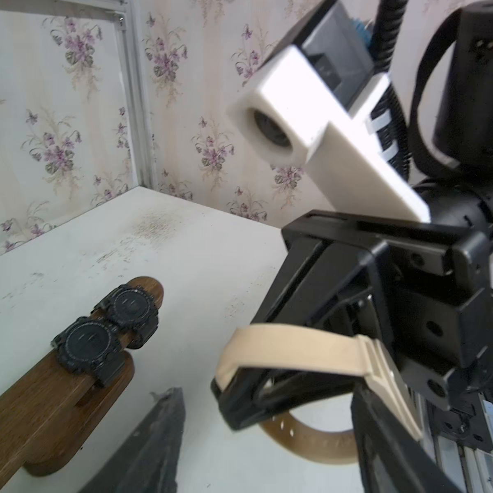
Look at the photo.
**Question:** How far should you strafe to line up with the watch at 129,307, in cm?
**Answer:** 16.2cm to the left

**Question:** How far does the hand have to reach forward to get level with the watch at 129,307, in cm?
**Answer:** About 18.9cm

